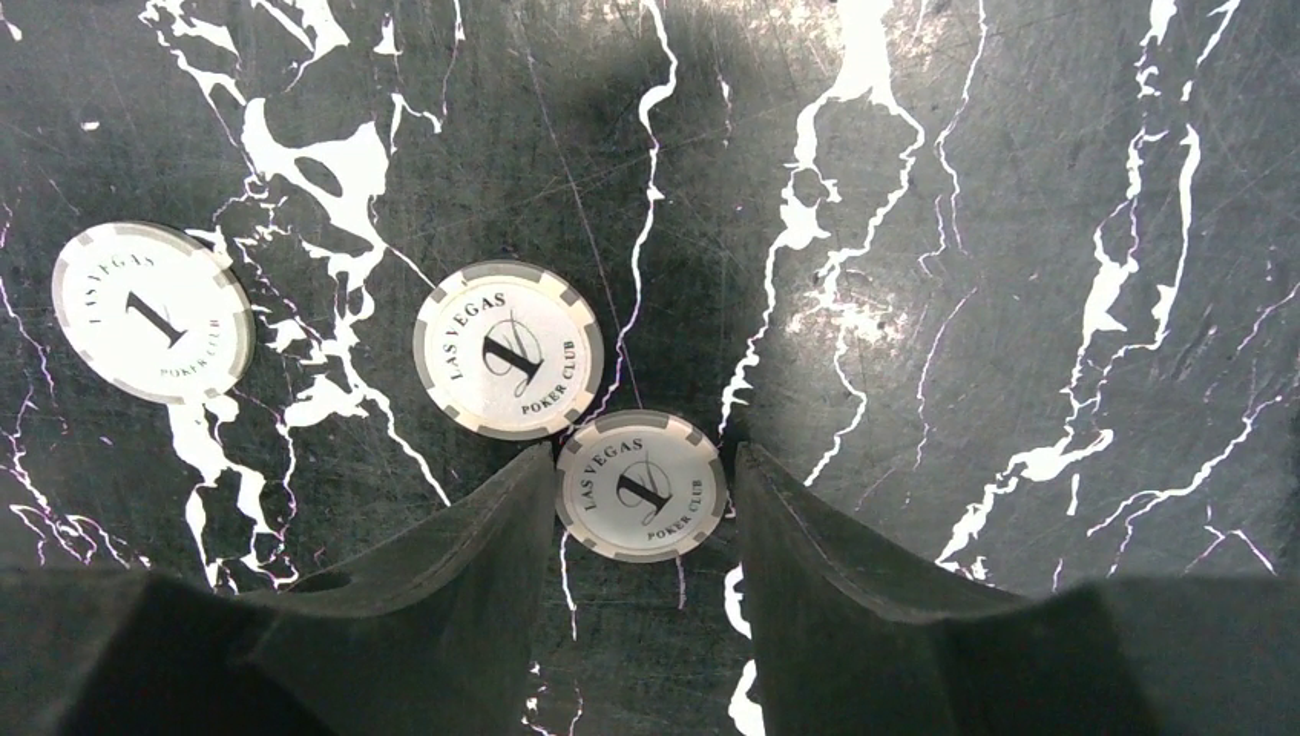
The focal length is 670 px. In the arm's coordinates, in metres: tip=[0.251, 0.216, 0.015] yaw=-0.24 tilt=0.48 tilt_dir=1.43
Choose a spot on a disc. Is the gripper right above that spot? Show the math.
Disc: pixel (643, 483)
Spot straight below the gripper: (642, 459)
Offset right in the picture ≈ -0.001 m
Offset up in the picture ≈ -0.006 m
Picture right, in the arm's axes = (cos(yaw), sin(yaw)) = (cos(-0.24), sin(-0.24)) = (0.971, -0.238)
Picture up, in the arm's axes = (-sin(yaw), cos(yaw)) = (0.238, 0.971)
Move = offset right · picture right + offset up · picture up = -0.001 · (0.971, -0.238) + (-0.006) · (0.238, 0.971) = (-0.002, -0.006) m
Goal = tip + move = (0.251, 0.216) + (-0.002, -0.006) = (0.249, 0.210) m
Distance to move = √((-0.002)² + (-0.006)²) = 0.006 m
Lined up (within 0.02 m)? 0.006 < 0.02, so yes
